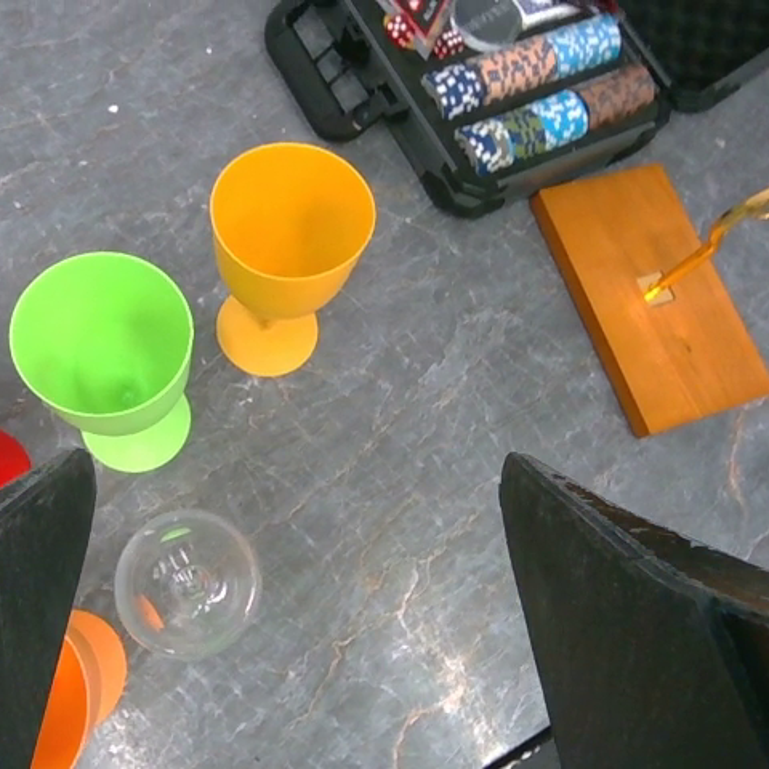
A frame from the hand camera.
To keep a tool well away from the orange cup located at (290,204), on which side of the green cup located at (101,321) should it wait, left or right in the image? left
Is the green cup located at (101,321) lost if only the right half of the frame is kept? yes
